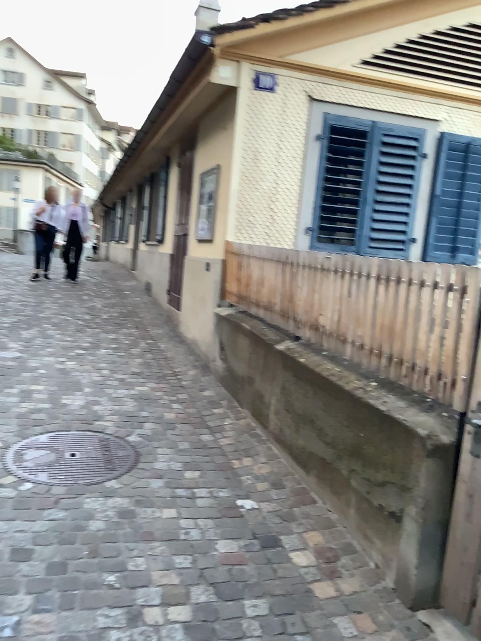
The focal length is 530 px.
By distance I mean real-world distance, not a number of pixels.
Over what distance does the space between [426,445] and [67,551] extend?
1.51m

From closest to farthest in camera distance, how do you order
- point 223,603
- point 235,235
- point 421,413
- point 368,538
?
point 223,603 → point 421,413 → point 368,538 → point 235,235

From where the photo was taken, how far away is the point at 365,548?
7.93 feet

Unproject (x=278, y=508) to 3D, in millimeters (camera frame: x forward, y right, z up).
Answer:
(2721, 197, -995)

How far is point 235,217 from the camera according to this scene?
16.0 ft

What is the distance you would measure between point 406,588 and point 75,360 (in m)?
3.56

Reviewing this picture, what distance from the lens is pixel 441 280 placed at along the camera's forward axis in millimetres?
2162

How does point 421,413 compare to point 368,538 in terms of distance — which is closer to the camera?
point 421,413

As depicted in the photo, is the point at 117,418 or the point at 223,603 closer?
the point at 223,603

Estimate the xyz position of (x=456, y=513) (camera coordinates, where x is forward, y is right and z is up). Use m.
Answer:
(2.04, 0.83, -0.76)

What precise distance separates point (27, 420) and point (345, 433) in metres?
2.05

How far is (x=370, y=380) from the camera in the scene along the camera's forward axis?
8.65ft

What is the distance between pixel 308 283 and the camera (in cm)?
335

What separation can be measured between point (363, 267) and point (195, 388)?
2249 millimetres

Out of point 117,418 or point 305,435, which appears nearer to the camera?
point 305,435

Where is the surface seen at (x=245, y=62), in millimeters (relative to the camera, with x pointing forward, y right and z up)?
(4859, 54, 2288)

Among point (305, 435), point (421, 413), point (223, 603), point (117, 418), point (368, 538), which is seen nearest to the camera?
point (223, 603)

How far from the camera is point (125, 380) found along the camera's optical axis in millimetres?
4535

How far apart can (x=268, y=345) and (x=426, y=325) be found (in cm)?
159

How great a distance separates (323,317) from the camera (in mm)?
3162

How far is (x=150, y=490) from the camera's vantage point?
275 centimetres

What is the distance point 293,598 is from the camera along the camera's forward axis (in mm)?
2070

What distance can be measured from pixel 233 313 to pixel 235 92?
204 cm
